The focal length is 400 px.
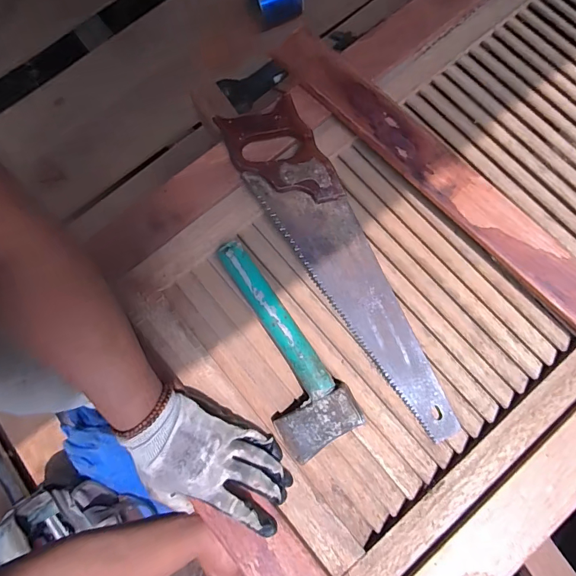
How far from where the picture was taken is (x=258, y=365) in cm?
49.1

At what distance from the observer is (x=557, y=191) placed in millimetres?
535

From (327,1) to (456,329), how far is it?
45.93 inches

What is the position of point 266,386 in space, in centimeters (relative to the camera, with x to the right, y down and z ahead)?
(-2.6, 11.9, 48.6)

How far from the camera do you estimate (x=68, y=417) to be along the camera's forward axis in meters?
0.89

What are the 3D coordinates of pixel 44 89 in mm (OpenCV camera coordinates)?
(-704, -574, 1158)

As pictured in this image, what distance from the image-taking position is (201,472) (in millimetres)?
387

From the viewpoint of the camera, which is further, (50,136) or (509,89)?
(50,136)

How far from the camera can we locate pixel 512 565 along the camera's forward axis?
410 mm

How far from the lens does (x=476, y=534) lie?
0.42 metres

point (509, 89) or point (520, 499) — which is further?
point (509, 89)

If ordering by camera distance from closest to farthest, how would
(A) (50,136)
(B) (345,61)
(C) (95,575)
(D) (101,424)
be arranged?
(C) (95,575), (B) (345,61), (D) (101,424), (A) (50,136)

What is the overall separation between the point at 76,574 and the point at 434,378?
1.345ft

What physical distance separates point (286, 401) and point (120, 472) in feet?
2.04

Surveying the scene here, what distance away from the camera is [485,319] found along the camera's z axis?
49.3 centimetres

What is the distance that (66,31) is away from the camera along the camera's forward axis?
1209 millimetres

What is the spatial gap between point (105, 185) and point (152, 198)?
673 millimetres

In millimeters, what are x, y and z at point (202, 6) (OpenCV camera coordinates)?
(-258, -850, 1210)

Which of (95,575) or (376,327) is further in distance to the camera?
(376,327)

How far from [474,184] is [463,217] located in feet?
0.15

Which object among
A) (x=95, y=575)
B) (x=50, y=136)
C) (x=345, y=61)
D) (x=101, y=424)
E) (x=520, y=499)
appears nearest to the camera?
(x=95, y=575)

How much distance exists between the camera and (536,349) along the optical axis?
48.4 centimetres

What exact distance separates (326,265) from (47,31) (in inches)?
50.33
